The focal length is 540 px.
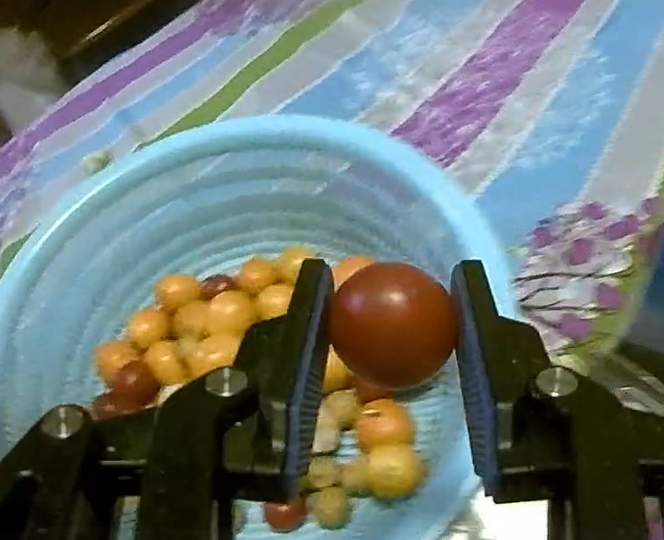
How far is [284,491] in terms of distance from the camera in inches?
3.03

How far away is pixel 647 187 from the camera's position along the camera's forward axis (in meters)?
0.392

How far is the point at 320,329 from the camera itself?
10.6 cm

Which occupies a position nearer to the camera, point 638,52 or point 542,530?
point 542,530

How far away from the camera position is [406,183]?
33.4 centimetres

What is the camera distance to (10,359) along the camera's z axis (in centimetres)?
33.3

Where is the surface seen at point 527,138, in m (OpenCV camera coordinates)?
(0.177, -0.115, 0.456)

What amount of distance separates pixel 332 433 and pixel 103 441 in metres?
0.268

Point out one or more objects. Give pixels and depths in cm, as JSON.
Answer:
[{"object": "dark red fruit", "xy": [394, 336], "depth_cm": 10.8}]

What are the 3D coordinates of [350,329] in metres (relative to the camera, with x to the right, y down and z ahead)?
(0.004, 0.012, 0.112)

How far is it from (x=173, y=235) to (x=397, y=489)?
0.269m

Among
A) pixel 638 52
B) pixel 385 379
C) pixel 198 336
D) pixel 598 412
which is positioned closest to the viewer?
pixel 598 412

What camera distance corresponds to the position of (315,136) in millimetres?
374

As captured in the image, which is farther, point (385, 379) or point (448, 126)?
point (448, 126)

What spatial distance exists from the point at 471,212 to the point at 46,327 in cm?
31.5

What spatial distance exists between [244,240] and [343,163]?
0.384 ft

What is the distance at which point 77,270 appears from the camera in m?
0.395

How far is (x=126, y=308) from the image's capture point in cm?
42.7
